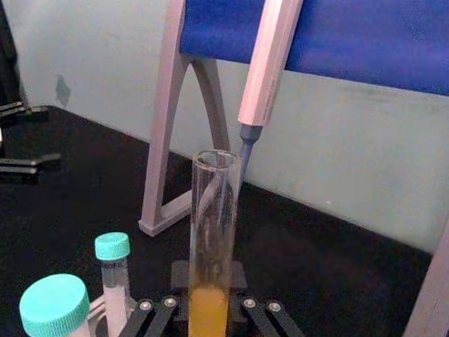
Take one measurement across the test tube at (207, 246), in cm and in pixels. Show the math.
True size ≈ 1.6 cm
Opposite edges: (190, 246), (233, 248)
Apparent size = √((233 - 190)² + (248 - 246)²) = 43 px
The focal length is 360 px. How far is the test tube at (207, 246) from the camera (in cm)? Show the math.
Depth = focal length · true size / apparent size = 360 · 1.6 / 43 = 13.4 cm
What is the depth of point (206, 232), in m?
0.125
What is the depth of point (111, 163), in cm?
58.9
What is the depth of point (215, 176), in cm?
11.6
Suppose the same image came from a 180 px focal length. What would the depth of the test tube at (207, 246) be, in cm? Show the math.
Depth = focal length · true size / apparent size = 180 · 1.6 / 43 = 6.7 cm
